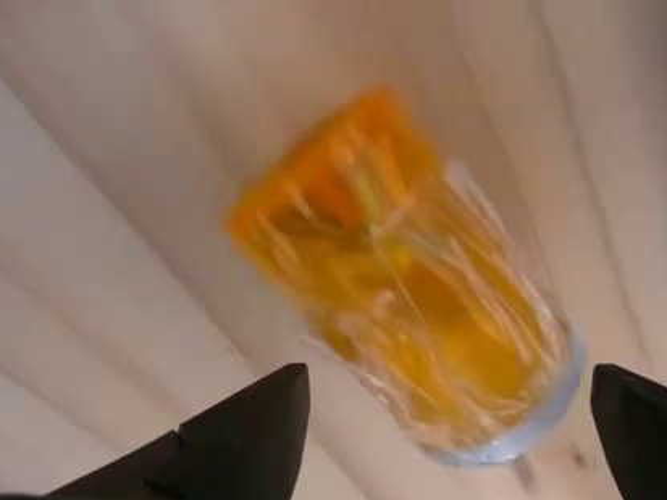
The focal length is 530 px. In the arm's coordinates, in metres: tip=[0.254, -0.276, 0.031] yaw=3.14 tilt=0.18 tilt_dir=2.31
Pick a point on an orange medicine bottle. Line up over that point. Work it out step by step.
Orange medicine bottle: pixel (411, 328)
Spot straight below the gripper: (445, 350)
Error right in the image: about -0.008 m
Error up in the image: about 0.006 m
Image right, in the arm's axes = (cos(yaw), sin(yaw)) = (cos(3.14), sin(3.14)) = (-1.000, 0.002)
Image up, in the arm's axes = (-sin(yaw), cos(yaw)) = (-0.002, -1.000)
Move = error right * image right + error up * image up = -0.008 * (-1.000, 0.002) + 0.006 * (-0.002, -1.000) = (0.008, -0.006) m
New position = tip + move = (0.254, -0.276) + (0.008, -0.006) = (0.262, -0.282) m
Distance to move = sqrt(0.008^2 + (-0.006)^2) = 0.010 m
Lined up before the move (within 0.02 m)? 0.010 < 0.02, so yes
